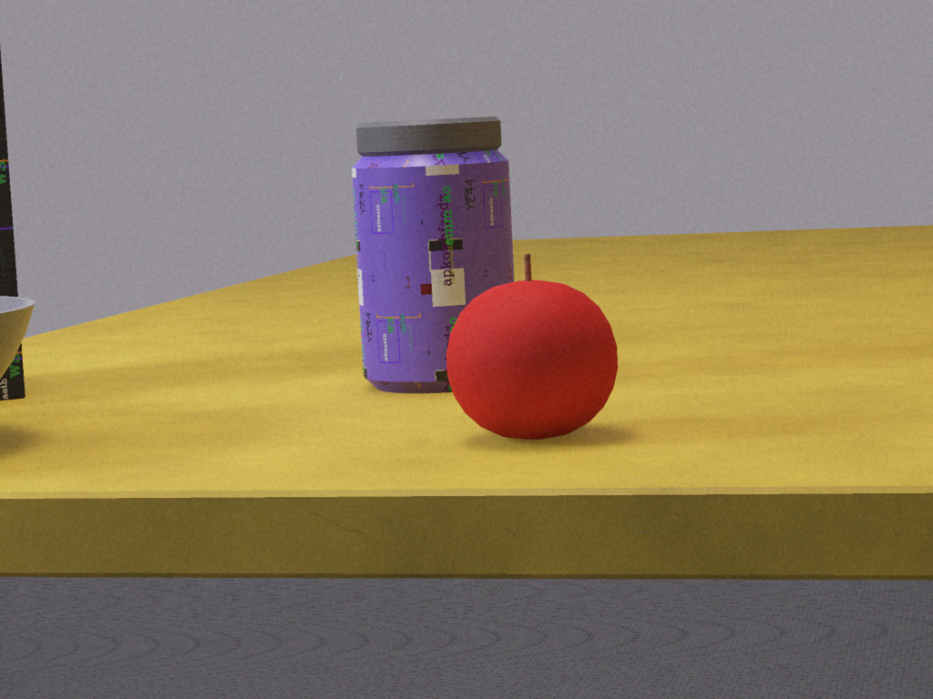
lens-to-jar @ (426, 240) distance (inches): 37.4
pixel (929, 464) distance from viewpoint (inches): 28.1
pixel (281, 566) depth value (inches): 28.7
